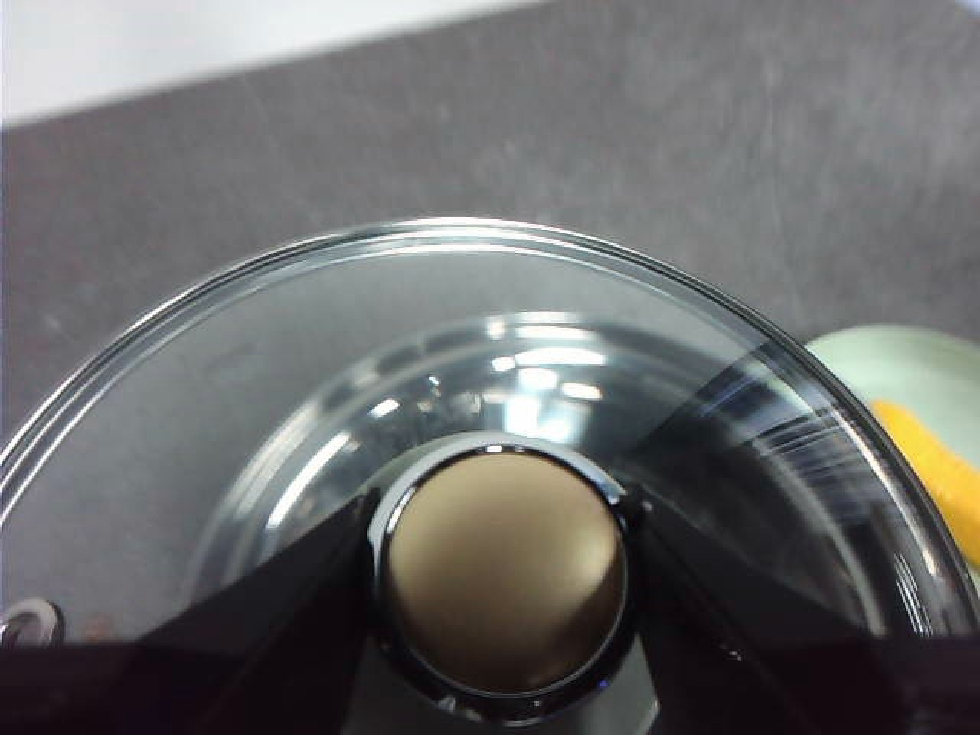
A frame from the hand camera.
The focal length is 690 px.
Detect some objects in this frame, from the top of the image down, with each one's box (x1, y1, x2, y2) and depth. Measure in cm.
- light green plate: [807, 325, 980, 467]; 44.6 cm
- yellow banana: [871, 401, 980, 567]; 37.0 cm

